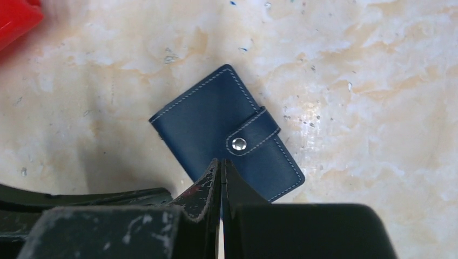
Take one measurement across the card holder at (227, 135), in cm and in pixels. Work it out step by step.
True span ≈ 7.9 cm
Edge pixels: (189, 176), (272, 117)
Span in pixels = √((272 − 189)² + (176 − 117)²) = 102 px
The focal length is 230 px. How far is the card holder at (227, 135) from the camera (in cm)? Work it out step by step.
Depth = focal length × true span / span in pixels = 230 × 7.9 / 102 = 17.8 cm
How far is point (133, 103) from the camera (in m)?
0.19
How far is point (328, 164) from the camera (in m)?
0.18
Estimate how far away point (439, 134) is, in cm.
17.4
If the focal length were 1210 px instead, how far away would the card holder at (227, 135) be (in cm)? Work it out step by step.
Depth = focal length × true span / span in pixels = 1210 × 7.9 / 102 = 93.7 cm
